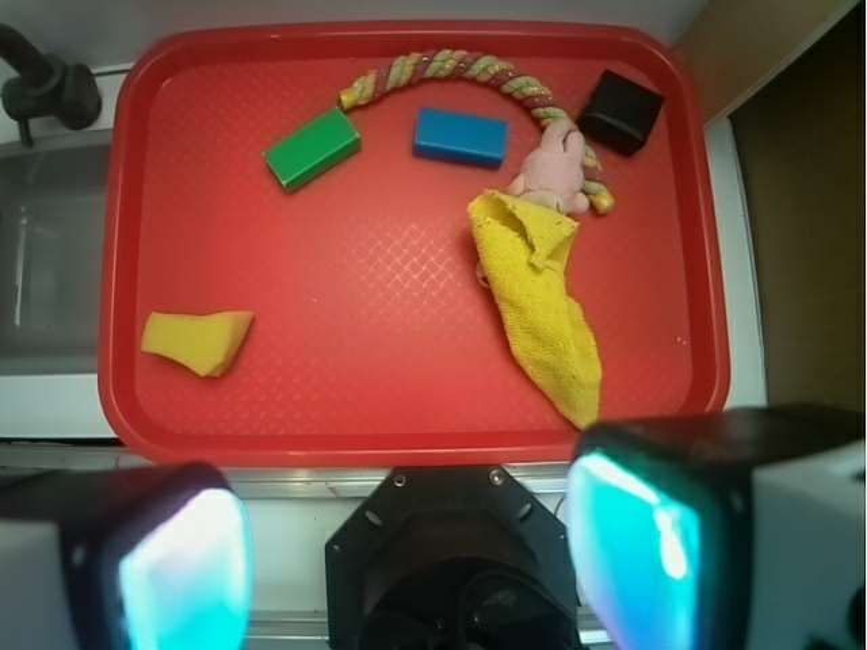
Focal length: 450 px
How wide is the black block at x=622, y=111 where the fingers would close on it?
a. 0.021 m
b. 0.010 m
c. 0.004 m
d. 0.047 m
d
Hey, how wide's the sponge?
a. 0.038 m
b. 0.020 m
a
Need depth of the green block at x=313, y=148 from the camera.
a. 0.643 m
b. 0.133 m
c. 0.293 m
c
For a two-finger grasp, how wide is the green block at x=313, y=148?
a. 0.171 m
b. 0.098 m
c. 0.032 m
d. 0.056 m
c
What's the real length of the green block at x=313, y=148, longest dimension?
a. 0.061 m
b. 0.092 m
a
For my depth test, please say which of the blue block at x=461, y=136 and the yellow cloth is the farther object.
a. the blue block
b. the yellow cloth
a
